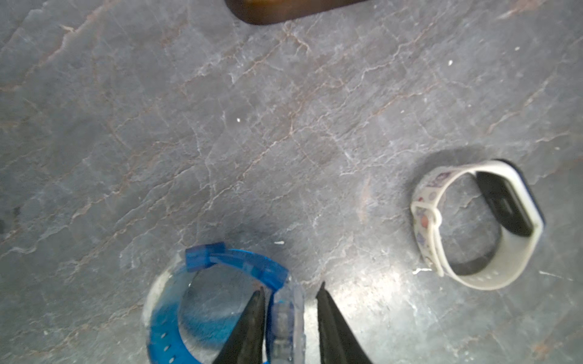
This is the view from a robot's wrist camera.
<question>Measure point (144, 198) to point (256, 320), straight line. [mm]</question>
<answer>92 millimeters.</answer>
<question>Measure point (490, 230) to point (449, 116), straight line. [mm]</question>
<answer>73 millimeters.</answer>
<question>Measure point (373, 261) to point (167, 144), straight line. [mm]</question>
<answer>139 millimeters.</answer>
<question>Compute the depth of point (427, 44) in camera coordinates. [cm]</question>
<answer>12.8 centimeters.</answer>
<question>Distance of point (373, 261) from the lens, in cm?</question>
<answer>12.4 centimeters.</answer>
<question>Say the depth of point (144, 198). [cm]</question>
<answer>11.7 centimeters.</answer>
